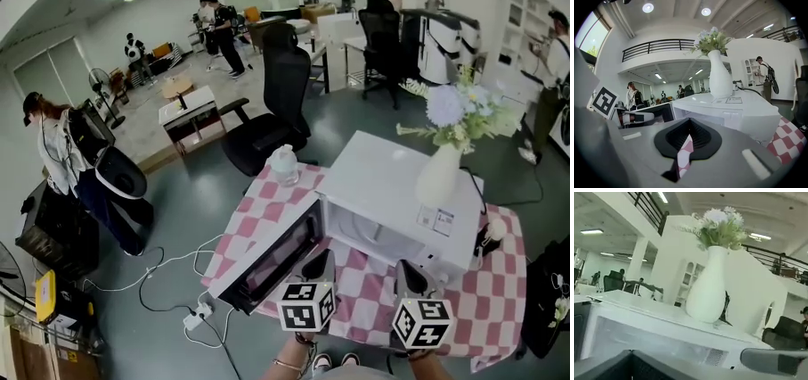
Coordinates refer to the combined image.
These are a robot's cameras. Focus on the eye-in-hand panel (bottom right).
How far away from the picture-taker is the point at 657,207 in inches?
134.33

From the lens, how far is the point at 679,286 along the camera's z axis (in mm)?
3441

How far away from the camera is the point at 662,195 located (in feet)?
11.586

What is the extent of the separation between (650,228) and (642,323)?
353.9cm

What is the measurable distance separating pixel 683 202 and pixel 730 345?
5186 millimetres

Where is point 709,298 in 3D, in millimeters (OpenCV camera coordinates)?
(45, 31, 332)

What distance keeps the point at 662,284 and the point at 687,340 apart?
135.03 inches

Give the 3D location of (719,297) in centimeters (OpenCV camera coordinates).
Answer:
(7.1, 2.9, 34.2)

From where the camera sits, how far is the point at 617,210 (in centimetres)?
198.5

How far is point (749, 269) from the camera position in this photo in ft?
11.407

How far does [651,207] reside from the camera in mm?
3169

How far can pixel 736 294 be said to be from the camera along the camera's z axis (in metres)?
3.415

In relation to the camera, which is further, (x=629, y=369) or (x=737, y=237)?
(x=737, y=237)

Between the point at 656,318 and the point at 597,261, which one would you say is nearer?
the point at 656,318

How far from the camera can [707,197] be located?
4643 millimetres

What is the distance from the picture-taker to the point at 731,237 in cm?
35.2

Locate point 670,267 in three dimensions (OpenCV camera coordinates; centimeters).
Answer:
(-55.7, -52.5, 360.7)

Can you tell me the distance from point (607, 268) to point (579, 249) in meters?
1.342

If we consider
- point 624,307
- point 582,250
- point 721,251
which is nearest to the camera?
point 624,307

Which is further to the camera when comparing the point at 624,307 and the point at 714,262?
the point at 714,262

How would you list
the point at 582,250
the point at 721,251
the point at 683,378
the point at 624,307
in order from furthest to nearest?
the point at 582,250
the point at 721,251
the point at 624,307
the point at 683,378

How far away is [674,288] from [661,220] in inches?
87.34

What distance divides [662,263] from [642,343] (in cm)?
362.1
